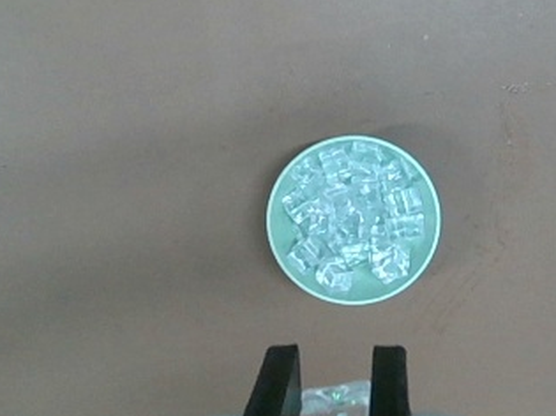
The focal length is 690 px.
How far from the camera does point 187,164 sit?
23.15 inches

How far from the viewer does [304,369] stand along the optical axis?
0.62 metres

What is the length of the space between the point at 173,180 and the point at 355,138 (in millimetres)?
167

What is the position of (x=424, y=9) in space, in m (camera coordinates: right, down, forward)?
(0.118, -0.161, 0.532)

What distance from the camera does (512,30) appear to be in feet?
1.73

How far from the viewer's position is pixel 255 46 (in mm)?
557

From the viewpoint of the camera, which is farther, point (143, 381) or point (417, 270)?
point (143, 381)

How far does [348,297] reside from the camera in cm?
55.7

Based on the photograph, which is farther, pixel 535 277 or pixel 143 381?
pixel 143 381

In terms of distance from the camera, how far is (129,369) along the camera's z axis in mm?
639

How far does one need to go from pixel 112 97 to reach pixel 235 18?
12.2cm

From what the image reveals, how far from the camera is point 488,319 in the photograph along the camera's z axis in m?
0.59

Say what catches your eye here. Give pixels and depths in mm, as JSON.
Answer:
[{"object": "green dish", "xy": [276, 221], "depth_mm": 543}]

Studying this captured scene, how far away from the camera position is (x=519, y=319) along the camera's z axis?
0.59m

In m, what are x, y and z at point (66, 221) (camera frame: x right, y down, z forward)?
(-0.176, 0.009, 0.613)

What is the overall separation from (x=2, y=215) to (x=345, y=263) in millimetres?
294

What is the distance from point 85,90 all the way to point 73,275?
0.525 feet

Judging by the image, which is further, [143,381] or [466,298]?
[143,381]
